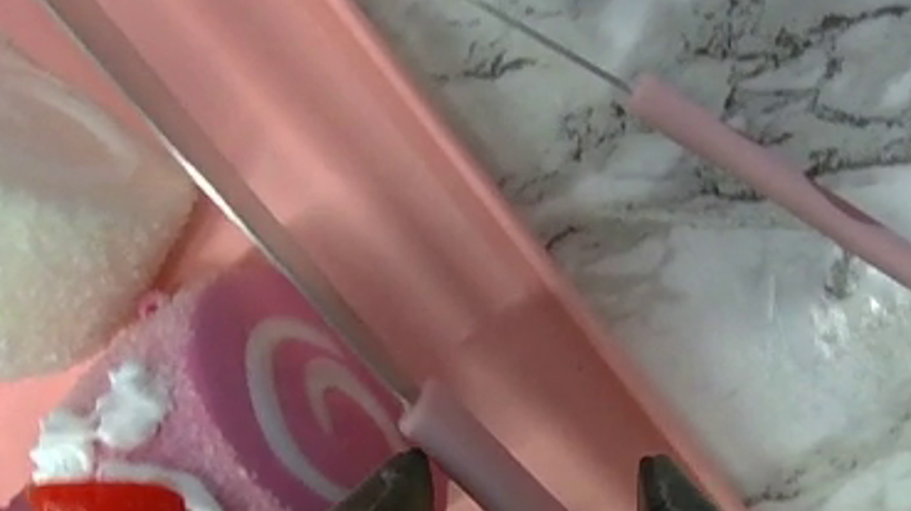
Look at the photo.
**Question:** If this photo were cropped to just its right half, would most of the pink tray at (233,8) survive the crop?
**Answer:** No

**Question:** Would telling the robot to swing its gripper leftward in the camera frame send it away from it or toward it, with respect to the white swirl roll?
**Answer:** Toward it

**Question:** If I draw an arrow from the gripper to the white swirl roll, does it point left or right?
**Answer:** Left

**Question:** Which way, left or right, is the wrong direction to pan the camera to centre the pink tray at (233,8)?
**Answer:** Right

